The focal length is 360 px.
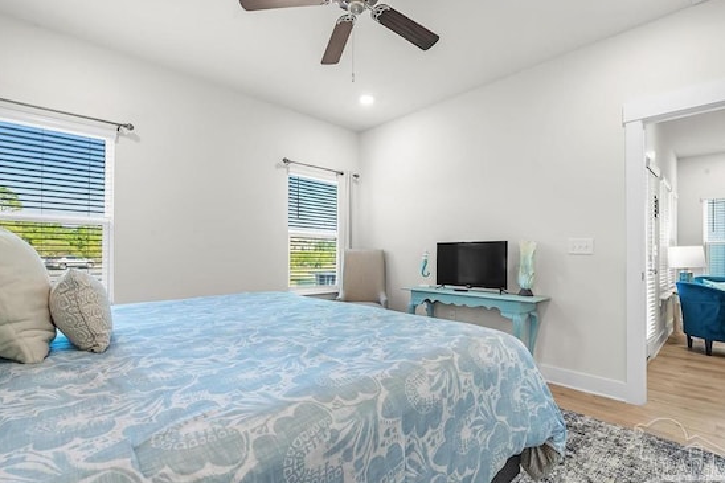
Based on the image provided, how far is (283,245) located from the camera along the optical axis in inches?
160

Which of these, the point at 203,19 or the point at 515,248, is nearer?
the point at 203,19

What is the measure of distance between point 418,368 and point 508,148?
2.95 m

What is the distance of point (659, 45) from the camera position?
2620 millimetres

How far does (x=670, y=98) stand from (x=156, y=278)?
421 cm

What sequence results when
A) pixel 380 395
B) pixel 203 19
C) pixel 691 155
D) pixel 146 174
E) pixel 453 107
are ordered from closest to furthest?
pixel 380 395, pixel 203 19, pixel 146 174, pixel 453 107, pixel 691 155

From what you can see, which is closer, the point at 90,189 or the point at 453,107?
the point at 90,189

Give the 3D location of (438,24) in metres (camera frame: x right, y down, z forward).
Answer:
(0.56, -1.62, 2.64)

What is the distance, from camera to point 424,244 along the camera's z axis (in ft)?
13.8

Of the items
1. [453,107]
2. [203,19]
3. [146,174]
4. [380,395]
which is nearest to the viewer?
[380,395]

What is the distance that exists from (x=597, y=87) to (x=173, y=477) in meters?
3.59

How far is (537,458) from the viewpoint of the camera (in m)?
1.62

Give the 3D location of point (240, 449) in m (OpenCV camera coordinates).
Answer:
(-0.24, 0.40, 0.71)

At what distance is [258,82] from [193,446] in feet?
11.4

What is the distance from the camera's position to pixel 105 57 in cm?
282

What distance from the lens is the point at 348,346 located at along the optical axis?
1.33 meters

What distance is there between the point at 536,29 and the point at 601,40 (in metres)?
0.61

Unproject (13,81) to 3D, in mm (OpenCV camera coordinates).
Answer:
(-2490, -1144, 2454)

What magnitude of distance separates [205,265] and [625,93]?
3.82m

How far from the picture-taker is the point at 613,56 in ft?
9.26

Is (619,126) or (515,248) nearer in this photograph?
(619,126)

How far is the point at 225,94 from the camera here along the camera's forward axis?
11.7 feet

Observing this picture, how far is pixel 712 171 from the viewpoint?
18.7ft
